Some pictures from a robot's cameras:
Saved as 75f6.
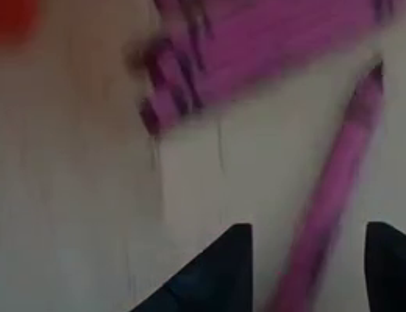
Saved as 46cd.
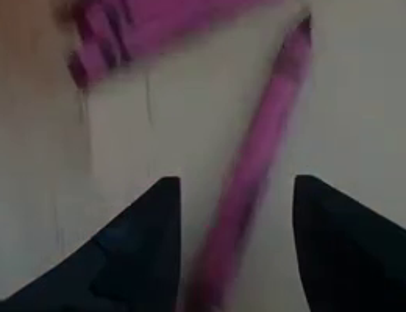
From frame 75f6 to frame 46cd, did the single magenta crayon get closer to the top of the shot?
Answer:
yes
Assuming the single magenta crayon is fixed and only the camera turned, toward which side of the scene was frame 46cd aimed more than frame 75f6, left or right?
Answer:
right
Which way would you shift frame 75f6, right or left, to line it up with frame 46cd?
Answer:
left
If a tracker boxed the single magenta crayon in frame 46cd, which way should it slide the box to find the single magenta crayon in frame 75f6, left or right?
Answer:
right
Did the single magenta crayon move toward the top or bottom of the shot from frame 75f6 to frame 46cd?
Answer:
top
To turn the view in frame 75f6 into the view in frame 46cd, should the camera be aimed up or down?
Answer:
down
